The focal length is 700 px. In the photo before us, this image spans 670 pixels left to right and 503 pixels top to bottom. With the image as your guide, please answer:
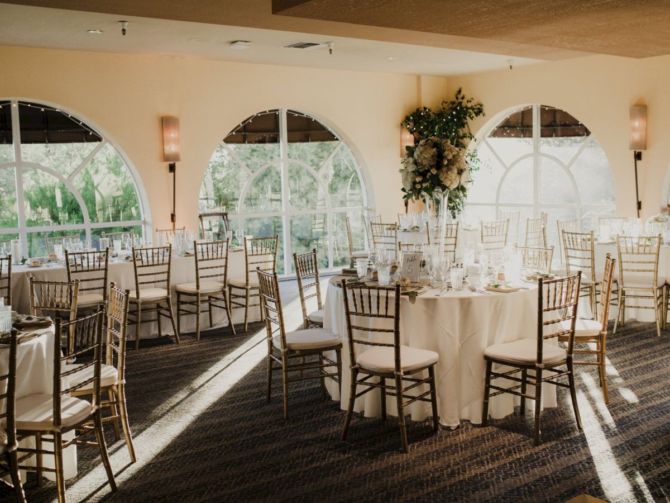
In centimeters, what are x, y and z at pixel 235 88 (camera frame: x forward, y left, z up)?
(1023, 145, 239)

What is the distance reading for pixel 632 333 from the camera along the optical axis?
7.31 metres

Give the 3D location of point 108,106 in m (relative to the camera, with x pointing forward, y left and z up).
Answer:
(9.15, 2.97, 1.89)

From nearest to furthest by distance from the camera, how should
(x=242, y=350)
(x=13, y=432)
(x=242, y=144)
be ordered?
(x=13, y=432)
(x=242, y=350)
(x=242, y=144)

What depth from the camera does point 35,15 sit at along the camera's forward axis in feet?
21.9

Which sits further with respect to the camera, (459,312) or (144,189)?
(144,189)

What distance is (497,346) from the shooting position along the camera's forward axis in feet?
15.6

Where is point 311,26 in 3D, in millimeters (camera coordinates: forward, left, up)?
(6219, 211, 1996)

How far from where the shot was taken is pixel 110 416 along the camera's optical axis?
15.8ft

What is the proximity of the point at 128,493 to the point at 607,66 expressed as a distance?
8.70m

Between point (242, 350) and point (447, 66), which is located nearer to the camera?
point (242, 350)

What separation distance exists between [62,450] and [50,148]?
5.91m

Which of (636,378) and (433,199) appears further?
(433,199)

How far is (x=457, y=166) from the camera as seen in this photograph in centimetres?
607

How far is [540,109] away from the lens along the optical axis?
439 inches

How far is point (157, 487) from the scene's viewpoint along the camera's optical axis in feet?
13.3

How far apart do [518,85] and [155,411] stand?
26.9ft

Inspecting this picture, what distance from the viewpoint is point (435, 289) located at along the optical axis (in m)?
5.04

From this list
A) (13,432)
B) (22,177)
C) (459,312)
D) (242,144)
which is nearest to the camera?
(13,432)

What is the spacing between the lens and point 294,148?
36.7ft

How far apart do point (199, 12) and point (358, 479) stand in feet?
11.3

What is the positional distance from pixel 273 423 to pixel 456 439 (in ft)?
4.31

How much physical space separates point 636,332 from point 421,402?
353cm
